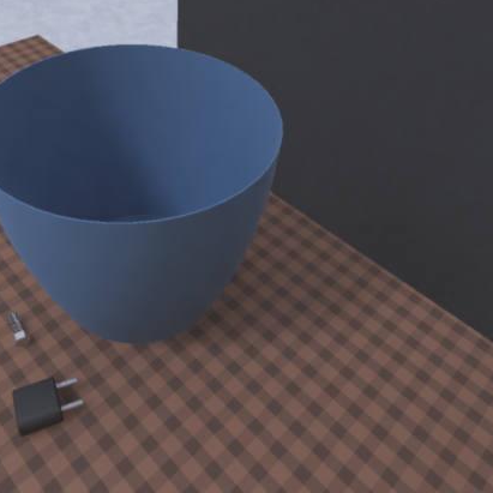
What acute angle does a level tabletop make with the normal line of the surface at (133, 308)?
about 10 degrees
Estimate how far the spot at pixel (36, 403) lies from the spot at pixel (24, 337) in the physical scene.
about 64 millimetres
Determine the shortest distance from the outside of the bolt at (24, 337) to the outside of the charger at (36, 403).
about 41 millimetres
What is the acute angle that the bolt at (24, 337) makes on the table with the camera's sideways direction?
about 56 degrees
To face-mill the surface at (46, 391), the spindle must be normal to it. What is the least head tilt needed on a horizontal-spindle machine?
about 90 degrees
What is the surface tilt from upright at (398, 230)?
about 0 degrees
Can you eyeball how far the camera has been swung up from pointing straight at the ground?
about 42 degrees
